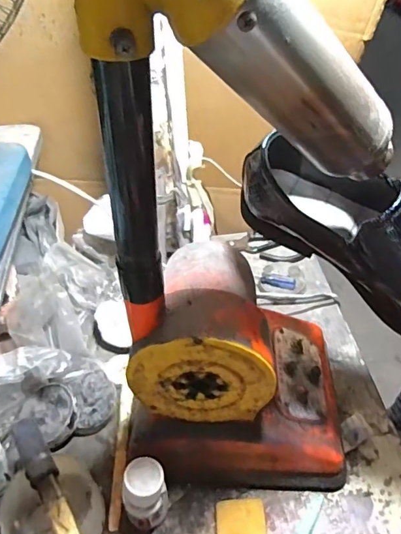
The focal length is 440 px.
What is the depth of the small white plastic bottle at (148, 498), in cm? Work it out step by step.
Opposite edges: (137, 457), (150, 530)
Actual size ≈ 7.3 cm
Apparent size = √((150 - 137)² + (530 - 457)²) = 74 px
Distance from the camera = focal length × actual size / apparent size = 440 × 7.3 / 74 = 43.4 cm
